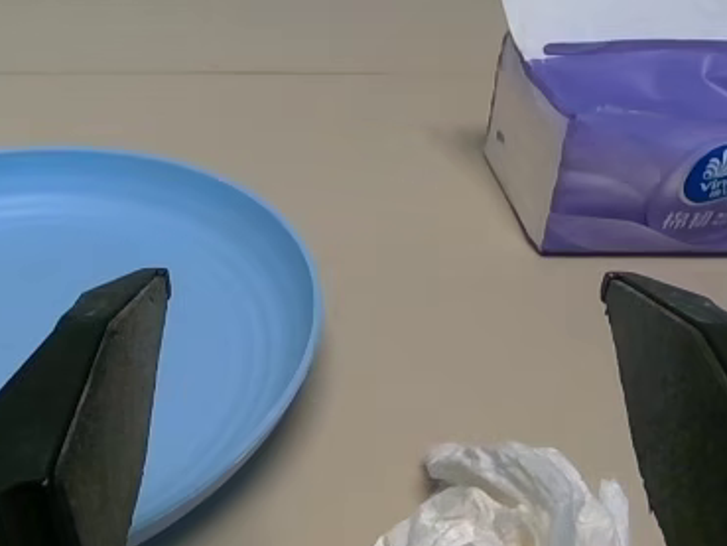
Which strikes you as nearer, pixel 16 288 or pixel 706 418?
pixel 706 418

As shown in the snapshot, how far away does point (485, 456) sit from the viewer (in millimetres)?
197

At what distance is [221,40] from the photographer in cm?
49.4

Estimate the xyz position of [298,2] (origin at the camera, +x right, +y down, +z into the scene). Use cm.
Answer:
(-4.9, -20.5, 57.3)

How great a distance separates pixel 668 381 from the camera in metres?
0.103

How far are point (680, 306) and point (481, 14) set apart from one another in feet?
1.656

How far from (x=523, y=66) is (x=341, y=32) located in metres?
0.247

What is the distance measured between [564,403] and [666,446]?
130 mm

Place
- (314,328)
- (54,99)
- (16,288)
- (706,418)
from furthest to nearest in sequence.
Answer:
(54,99) > (16,288) > (314,328) > (706,418)

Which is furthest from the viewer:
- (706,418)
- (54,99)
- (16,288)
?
(54,99)

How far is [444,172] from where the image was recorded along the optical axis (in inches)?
13.75

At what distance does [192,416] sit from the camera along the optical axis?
0.675 ft

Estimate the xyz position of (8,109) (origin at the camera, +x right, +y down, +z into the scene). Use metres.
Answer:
(-0.184, -0.085, 0.385)

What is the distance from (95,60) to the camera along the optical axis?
0.452 m

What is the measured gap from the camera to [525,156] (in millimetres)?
303

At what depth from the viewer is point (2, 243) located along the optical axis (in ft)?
0.873

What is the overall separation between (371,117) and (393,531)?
252mm

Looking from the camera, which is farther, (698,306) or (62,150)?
(62,150)

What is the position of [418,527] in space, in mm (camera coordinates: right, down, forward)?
(13, 60, 190)

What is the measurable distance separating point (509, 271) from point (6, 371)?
0.563 feet

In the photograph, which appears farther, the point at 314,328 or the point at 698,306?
the point at 314,328

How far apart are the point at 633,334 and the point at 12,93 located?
0.383m

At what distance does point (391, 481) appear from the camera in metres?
0.202
